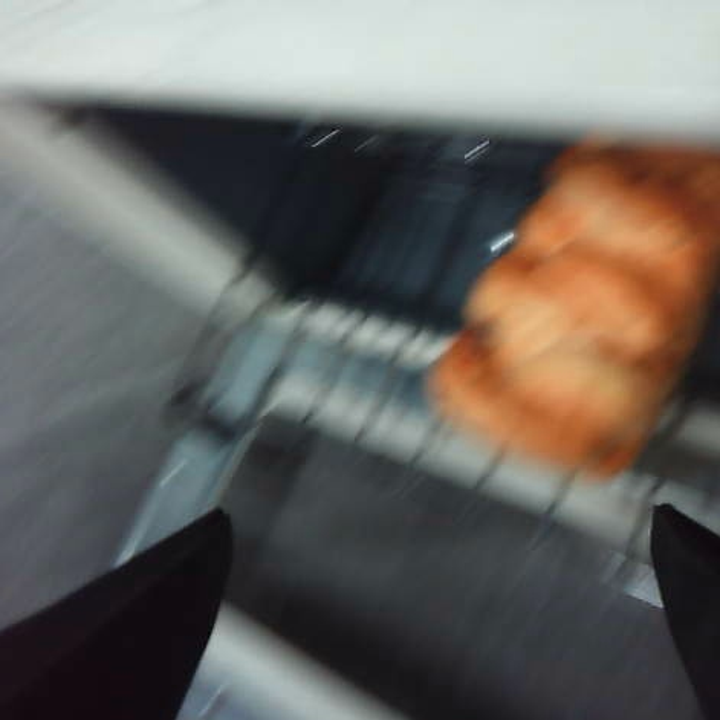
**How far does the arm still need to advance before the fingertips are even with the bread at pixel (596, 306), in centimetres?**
5.1 centimetres

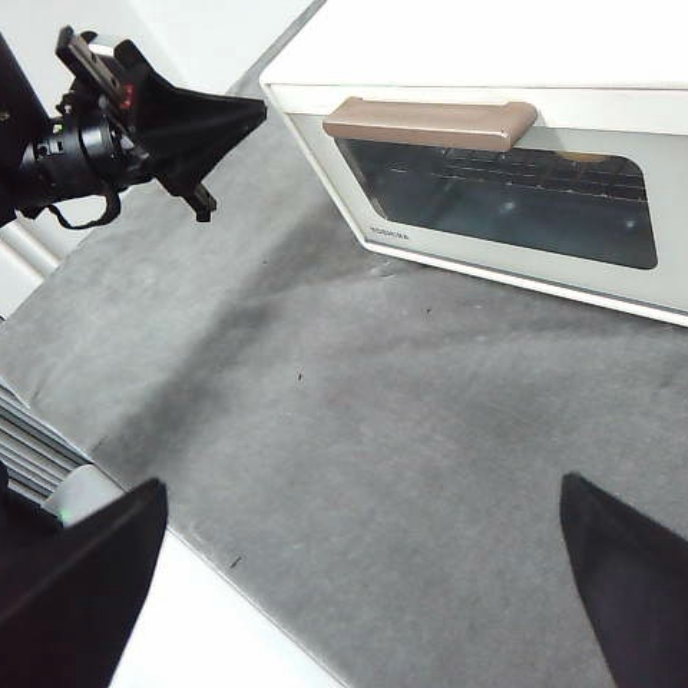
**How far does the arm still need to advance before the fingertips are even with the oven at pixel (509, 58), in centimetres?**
25.5 centimetres

